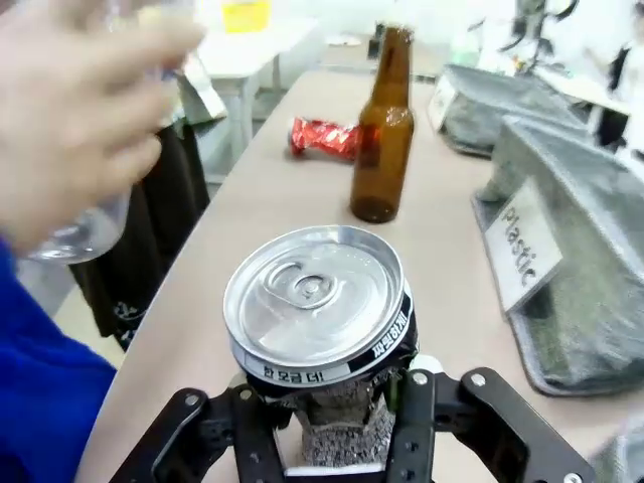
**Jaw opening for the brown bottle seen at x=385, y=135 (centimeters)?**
roughly 4.9 cm

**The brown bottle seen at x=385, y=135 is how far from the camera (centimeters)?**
The depth is 31.3 cm.

